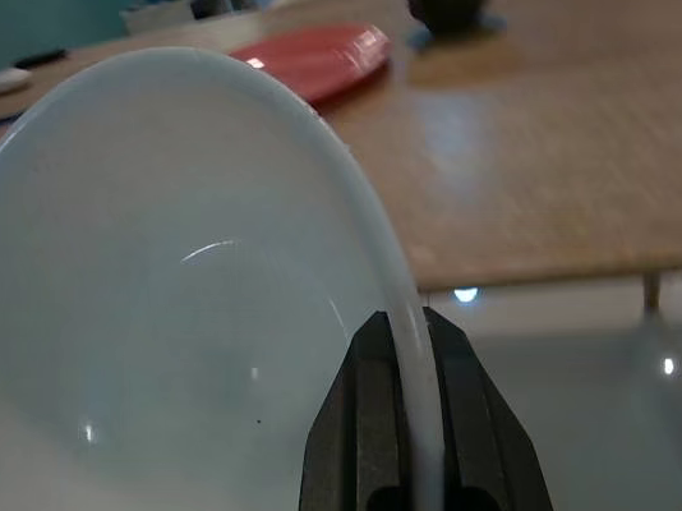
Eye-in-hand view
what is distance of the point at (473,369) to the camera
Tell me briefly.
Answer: The depth of the point at (473,369) is 7.8 centimeters.
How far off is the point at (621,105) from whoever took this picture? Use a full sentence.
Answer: The camera sees the point at (621,105) at a depth of 32.1 centimeters.
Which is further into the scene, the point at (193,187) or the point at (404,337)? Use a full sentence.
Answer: Between the point at (193,187) and the point at (404,337), the more distant from the lens is the point at (193,187).
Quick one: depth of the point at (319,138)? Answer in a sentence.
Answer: The distance from the camera to the point at (319,138) comes out to 8.2 centimeters.
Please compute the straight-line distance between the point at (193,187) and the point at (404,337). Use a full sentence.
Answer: The distance from the point at (193,187) to the point at (404,337) is 7.8 centimeters.
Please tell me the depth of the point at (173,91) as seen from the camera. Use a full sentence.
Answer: The estimated depth of the point at (173,91) from the camera is 11.1 centimeters.
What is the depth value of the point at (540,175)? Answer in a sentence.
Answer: The distance from the camera to the point at (540,175) comes out to 27.7 centimeters.
